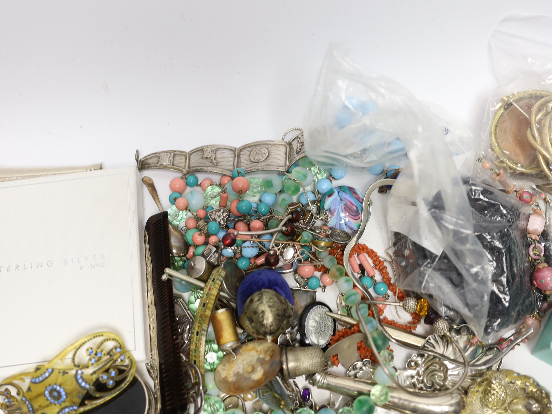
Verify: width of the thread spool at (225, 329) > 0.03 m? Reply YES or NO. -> NO.
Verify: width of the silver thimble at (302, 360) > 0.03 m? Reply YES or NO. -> NO.
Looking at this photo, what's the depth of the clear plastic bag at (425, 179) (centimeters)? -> 22.3 cm.
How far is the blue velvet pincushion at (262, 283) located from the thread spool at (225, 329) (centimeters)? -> 3.0 cm.
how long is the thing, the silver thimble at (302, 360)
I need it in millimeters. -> 22 mm.
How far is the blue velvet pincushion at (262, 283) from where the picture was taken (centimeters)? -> 23.5 cm.
